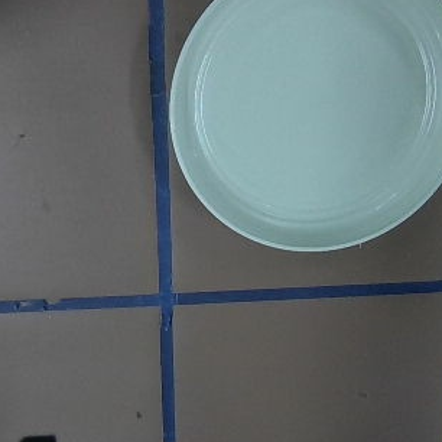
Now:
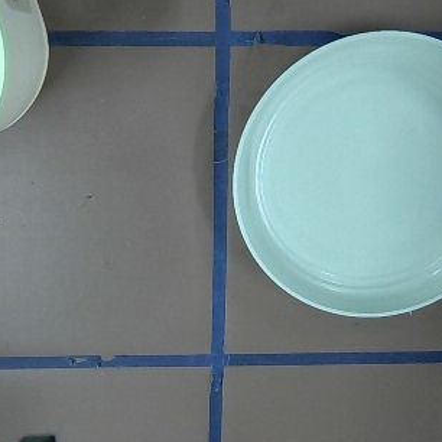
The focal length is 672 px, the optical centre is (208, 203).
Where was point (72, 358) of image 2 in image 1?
[17, 303]
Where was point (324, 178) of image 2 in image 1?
[267, 109]
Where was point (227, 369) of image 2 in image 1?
[176, 308]
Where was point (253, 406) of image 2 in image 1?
[205, 344]
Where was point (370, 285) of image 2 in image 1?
[318, 218]
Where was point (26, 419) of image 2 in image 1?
out of view
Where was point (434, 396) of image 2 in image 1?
[386, 328]
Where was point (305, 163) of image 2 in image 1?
[246, 94]
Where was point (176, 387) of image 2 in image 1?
[126, 328]
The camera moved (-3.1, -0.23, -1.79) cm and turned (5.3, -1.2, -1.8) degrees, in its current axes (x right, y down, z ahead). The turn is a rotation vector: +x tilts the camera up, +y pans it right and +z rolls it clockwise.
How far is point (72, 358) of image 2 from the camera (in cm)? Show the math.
In image 1: (17, 303)
Lens distortion: small
Corrected for the turn = (17, 303) rotated by (-5.3, 1.2, 1.8) degrees = (25, 361)
Disparity in x = 25 - 72 = -47 px
Pixels from centre = 25 - 208 = -183 px
Depth = (focal length * move right - pixels from centre * move ahead) / disparity = (672 * (-3.1) - (-183) * (-1.79)) / (-47) = (-2083.2 - 327.57) / (-47) = -2410.77 / (-47) = 51.3 cm
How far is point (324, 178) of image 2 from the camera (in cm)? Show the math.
In image 1: (267, 109)
Lens distortion: small
Corrected for the turn = (267, 109) rotated by (-5.3, 1.2, 1.8) degrees = (283, 174)
Disparity in x = 283 - 324 = -41 px
Pixels from centre = 283 - 208 = 75 px
Depth = (focal length * move right - pixels from centre * move ahead) / disparity = (672 * (-3.1) - 75 * (-1.79)) / (-41) = (-2083.2 - (-134.25)) / (-41) = -1948.95 / (-41) = 47.5 cm
